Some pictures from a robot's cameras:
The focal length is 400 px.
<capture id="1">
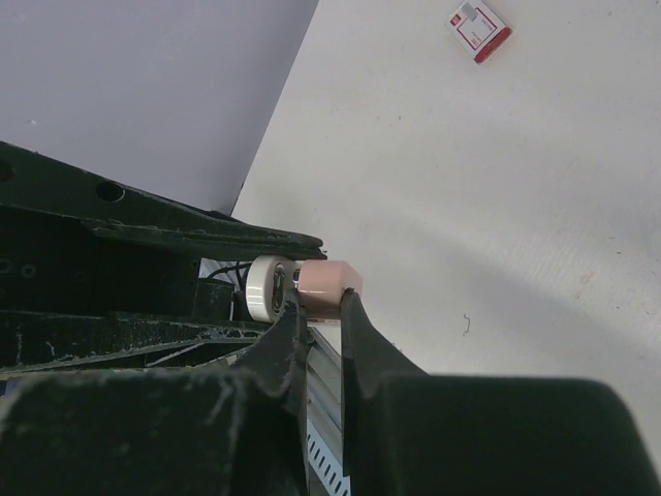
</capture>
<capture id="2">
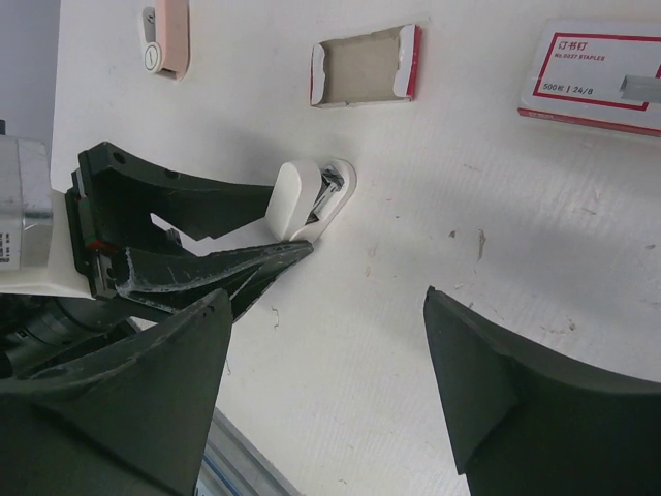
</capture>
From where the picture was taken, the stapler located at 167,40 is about 336 mm away.
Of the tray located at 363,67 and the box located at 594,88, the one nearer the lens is the box.
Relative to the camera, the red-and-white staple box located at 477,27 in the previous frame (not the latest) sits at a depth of 392 mm.
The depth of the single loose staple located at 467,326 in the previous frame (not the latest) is 358 mm.
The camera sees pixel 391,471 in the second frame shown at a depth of 256 mm.
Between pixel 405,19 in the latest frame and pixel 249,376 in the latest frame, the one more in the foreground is pixel 405,19 in the latest frame.
